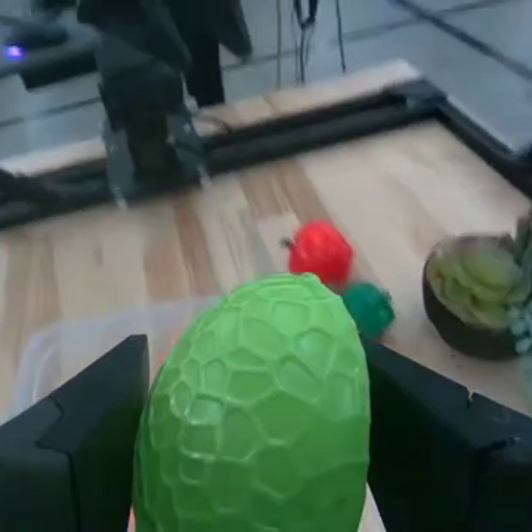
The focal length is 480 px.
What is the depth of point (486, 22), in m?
2.77
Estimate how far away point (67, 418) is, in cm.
6.6
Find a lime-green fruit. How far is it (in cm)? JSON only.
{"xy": [251, 442], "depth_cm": 7.2}
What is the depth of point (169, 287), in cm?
48.8
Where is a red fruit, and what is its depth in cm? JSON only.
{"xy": [321, 250], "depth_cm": 42.6}
